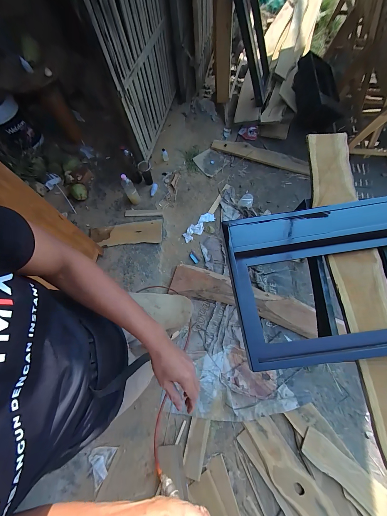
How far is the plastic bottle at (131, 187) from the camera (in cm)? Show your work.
Opposite edges: (121, 174), (138, 204)
Actual span: about 24.4 cm
Span in pixels = sqrt((138 - 121)^2 + (204 - 174)^2) = 34 px
Focal length: about 210 px
Distance from the camera = focal length * actual span / span in pixels = 210 * 24.4 / 34 = 150.7 cm
